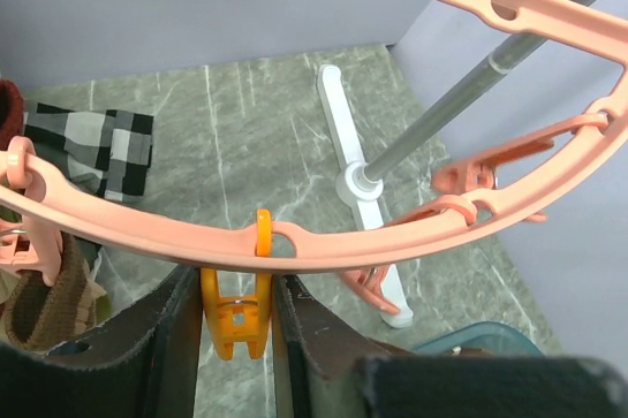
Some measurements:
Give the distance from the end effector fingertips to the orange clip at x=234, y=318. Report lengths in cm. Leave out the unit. 1.7
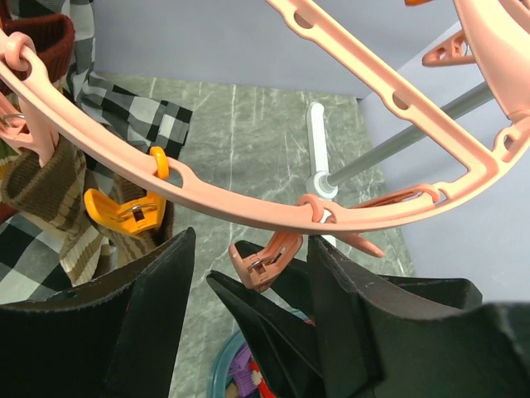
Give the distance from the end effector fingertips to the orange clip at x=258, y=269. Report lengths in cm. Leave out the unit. 2.5
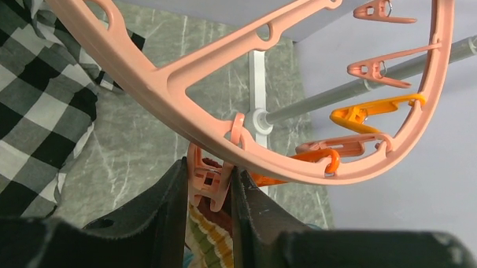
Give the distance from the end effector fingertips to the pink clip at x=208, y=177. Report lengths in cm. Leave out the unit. 0.6
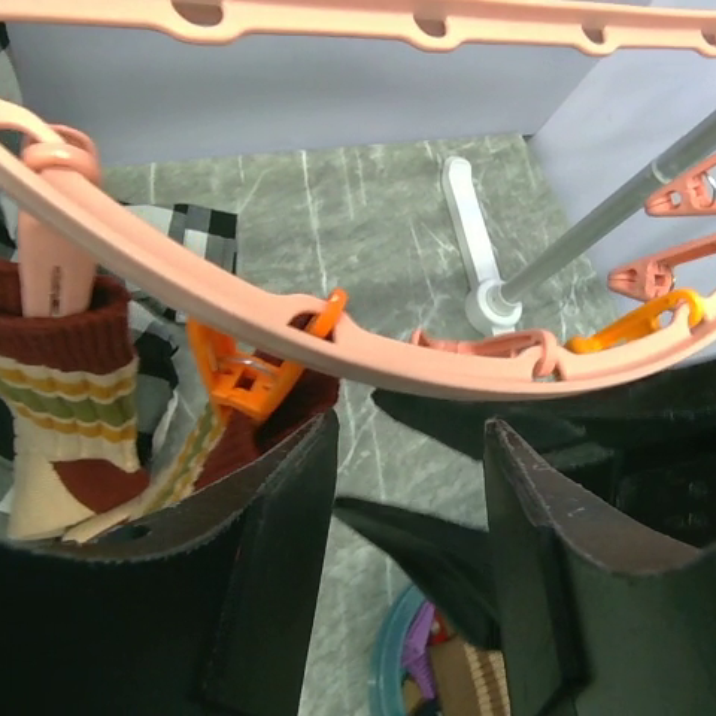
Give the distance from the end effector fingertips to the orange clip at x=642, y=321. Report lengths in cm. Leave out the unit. 9.2
